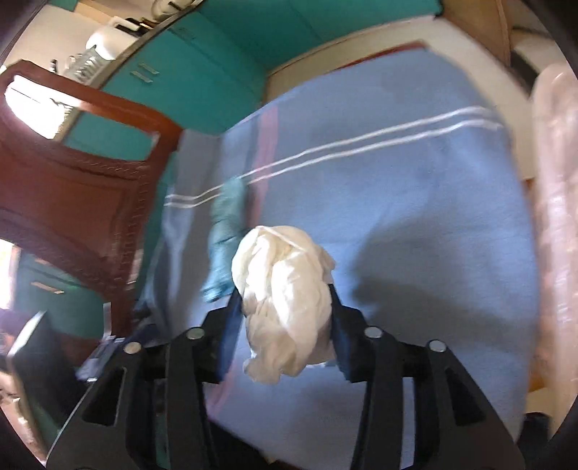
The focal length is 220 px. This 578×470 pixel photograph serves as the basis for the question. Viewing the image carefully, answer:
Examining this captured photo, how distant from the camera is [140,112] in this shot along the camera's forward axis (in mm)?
256

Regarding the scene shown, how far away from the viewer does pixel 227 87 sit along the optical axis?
90.2 cm

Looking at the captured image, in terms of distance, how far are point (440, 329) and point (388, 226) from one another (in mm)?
75

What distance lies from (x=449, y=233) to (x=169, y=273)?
0.328 m

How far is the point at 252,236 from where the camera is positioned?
11.4 cm

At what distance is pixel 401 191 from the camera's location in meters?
0.136

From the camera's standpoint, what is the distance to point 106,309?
189 mm

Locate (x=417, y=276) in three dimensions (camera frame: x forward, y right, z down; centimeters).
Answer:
(11.4, 7.8, 2.5)

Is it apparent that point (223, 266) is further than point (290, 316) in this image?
Yes

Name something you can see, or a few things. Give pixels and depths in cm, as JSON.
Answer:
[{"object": "crumpled white paper wad", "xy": [285, 275], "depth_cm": 9.5}]

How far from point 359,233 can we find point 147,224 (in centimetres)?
26.1

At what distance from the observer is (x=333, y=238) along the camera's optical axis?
0.520 ft

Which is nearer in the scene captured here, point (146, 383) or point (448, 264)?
point (146, 383)

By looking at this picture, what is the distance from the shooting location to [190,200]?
308 millimetres

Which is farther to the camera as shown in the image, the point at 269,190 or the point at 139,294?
the point at 139,294

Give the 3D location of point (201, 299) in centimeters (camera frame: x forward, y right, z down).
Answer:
(22.4, -9.3, 7.2)

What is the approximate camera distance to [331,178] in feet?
0.576

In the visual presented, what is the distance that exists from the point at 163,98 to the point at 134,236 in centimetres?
66.8
